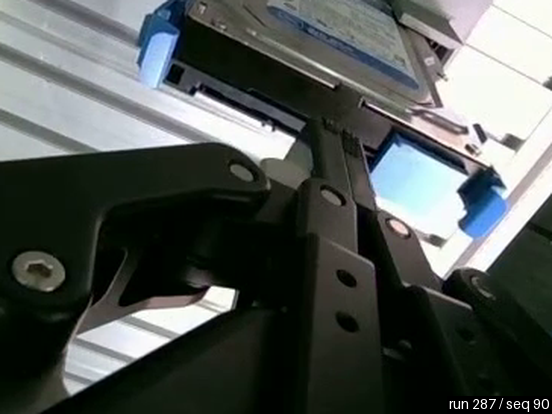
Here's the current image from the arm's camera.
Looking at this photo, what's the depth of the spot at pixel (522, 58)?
I'd estimate 31.9 centimeters.
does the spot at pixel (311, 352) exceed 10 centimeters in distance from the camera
no
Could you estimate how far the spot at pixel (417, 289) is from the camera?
Approximately 10.3 centimeters.
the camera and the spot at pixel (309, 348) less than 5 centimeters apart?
no
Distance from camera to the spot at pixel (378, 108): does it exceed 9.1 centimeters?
yes
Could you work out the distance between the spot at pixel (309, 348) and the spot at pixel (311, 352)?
roughly 0.1 centimeters
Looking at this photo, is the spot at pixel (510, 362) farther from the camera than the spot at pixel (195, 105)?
no
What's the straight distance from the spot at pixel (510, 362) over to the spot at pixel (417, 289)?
It's about 2.2 centimeters.
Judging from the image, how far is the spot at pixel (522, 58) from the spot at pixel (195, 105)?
They're about 18.2 centimeters apart.
